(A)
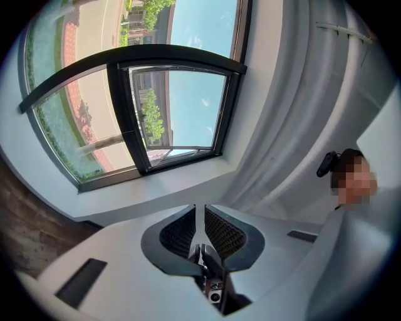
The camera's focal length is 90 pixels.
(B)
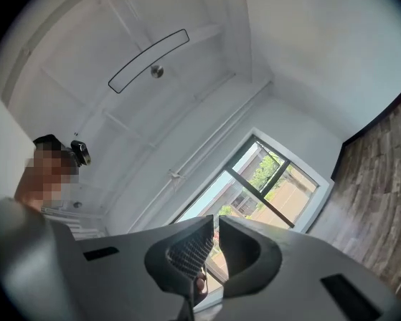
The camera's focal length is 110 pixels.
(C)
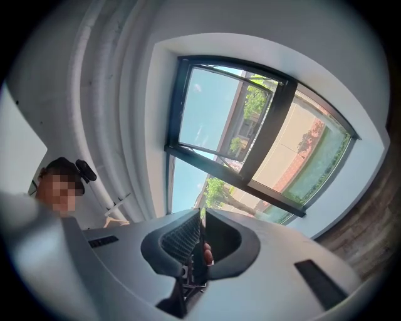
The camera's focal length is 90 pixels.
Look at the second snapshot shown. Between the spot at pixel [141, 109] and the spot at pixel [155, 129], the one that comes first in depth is the spot at pixel [141, 109].
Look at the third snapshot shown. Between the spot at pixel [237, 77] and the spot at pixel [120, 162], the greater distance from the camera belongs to the spot at pixel [120, 162].
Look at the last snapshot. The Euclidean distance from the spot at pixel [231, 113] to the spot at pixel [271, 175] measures 69.0 cm.
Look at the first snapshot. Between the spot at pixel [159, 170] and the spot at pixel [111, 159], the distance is 46.8 cm.
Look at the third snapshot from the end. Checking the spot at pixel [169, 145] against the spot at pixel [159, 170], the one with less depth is the spot at pixel [159, 170].
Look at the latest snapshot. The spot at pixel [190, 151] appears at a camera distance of 91.8 cm.
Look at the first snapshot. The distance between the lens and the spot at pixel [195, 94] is 70.7 cm.
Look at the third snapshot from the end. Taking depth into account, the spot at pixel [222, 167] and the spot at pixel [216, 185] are 23.2 cm apart.
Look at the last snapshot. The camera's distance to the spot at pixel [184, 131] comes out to 95.3 cm.
